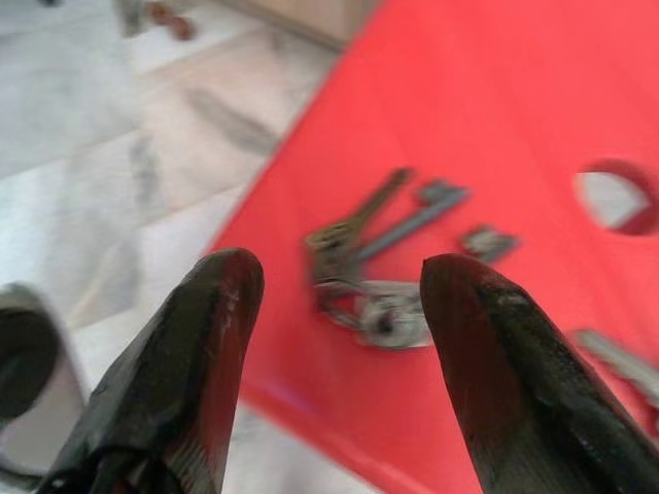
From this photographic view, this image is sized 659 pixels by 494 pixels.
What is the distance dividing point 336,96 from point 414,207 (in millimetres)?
64

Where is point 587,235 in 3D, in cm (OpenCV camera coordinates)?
(9.5, -0.3, 14.8)

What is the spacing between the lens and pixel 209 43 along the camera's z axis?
81.9cm

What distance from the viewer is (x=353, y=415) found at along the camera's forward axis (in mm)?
128

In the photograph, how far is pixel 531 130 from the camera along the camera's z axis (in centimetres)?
16.7

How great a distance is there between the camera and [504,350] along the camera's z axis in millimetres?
64

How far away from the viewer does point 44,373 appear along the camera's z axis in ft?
0.983

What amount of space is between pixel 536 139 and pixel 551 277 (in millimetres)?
58

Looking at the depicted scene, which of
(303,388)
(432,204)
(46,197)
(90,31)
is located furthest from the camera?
(90,31)

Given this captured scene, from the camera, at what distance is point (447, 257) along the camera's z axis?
0.318 ft

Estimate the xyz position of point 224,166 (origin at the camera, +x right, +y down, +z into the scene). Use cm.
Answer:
(-17.5, -13.2, 71.5)

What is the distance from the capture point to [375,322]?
0.449ft

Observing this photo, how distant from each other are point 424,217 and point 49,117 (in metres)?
0.895

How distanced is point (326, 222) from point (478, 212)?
5.7 cm

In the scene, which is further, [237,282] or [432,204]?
[432,204]

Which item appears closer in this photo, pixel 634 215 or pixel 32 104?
pixel 634 215

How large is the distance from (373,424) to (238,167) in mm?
636

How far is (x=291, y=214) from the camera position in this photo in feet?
0.526

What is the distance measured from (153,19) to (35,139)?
33.8 centimetres

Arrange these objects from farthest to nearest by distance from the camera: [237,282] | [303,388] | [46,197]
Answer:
[46,197]
[303,388]
[237,282]

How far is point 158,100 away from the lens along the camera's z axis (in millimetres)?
785

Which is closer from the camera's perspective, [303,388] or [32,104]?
[303,388]

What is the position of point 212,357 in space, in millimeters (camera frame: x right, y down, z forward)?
(-17, 17, 61)
